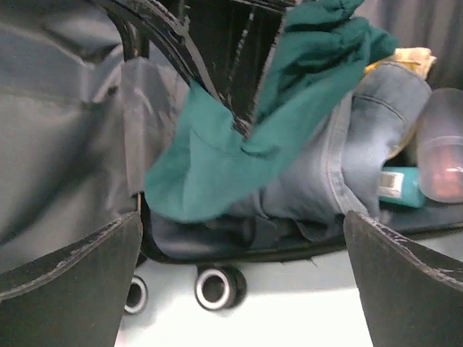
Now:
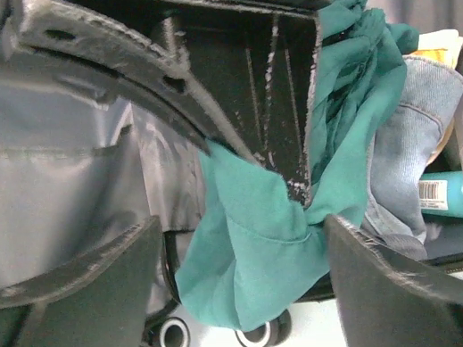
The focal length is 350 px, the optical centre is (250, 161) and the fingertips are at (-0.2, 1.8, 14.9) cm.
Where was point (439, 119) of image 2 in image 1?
[405, 118]
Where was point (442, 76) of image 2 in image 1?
[413, 83]
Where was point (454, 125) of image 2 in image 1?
[416, 127]
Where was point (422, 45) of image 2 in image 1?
[399, 57]
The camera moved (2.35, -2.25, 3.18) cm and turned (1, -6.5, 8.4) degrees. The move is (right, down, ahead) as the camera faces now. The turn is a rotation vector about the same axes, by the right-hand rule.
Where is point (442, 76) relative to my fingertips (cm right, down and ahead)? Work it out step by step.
In image 1: (413, 83)
Lens distortion: small
With the camera's turn undone = (413, 83) rotated by (-1, 6.5, -8.4) degrees = (449, 58)
Disparity in y = 58 - 76 = -18 px
Pixels from centre = 58 - 161 = -103 px
Depth = (focal length · move down - pixels from centre · move ahead) / disparity = (350 · (-2.25) - (-103) · 3.18) / (-18) = (-787.5 - (-327.54)) / (-18) = -459.96 / (-18) = 25.6 cm
Right of the camera = (x - centre x) · depth / focal length = (442 - 250) · 25.6 / 350 = 14.0 cm
Down from the camera = (y - centre y) · depth / focal length = (76 - 161) · 25.6 / 350 = -6.2 cm
From the fingertips = (right, down, depth) - fingertips = (14.0, -6.2, 25.6) - (-0.2, 1.8, 14.9) = (14.2, -8.0, 10.7) cm
Would closing now pinch that exact spot? no
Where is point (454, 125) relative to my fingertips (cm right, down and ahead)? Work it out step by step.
In image 1: (416, 127)
Lens distortion: small
With the camera's turn undone = (416, 127) rotated by (-1, 6.5, -8.4) degrees = (460, 103)
Disparity in y = 103 - 125 = -22 px
Pixels from centre = 103 - 161 = -58 px
Depth = (focal length · move down - pixels from centre · move ahead) / disparity = (350 · (-2.25) - (-58) · 3.18) / (-22) = (-787.5 - (-184.44)) / (-22) = -603.06 / (-22) = 27.4 cm
Right of the camera ≈ 16.1 cm
Down from the camera ≈ -2.8 cm
From the fingertips = (right, down, depth) - fingertips = (16.1, -2.8, 27.4) - (-0.2, 1.8, 14.9) = (16.3, -4.6, 12.5) cm
Would closing now pinch that exact spot? no
